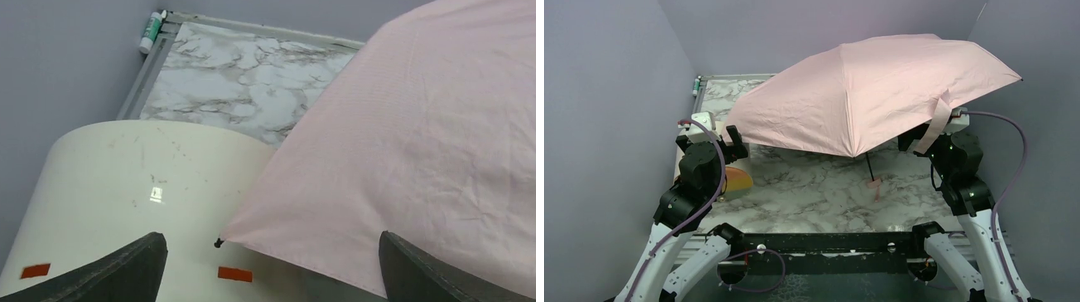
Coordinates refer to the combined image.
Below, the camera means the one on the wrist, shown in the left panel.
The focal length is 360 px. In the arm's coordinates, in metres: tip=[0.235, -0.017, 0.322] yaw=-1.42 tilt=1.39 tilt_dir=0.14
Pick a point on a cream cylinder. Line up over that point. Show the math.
Cream cylinder: at (125, 181)
Where the gripper would land: (269, 259)
Error right in the image ≈ -0.090 m
Error up in the image ≈ 0.060 m
Image right, in the arm's axes = (cos(yaw), sin(yaw)) = (cos(-1.42), sin(-1.42)) = (0.150, -0.989)
Image up, in the arm's axes = (-sin(yaw), cos(yaw)) = (0.989, 0.150)
Move = error right · image right + error up · image up = -0.090 · (0.150, -0.989) + 0.060 · (0.989, 0.150) = (0.046, 0.098) m
Goal = tip + move = (0.235, -0.017) + (0.046, 0.098) = (0.281, 0.081) m
Distance to move = √(0.046² + 0.098²) = 0.108 m
Lined up before the move (within 0.02 m)? 0.108 ≥ 0.02, so no
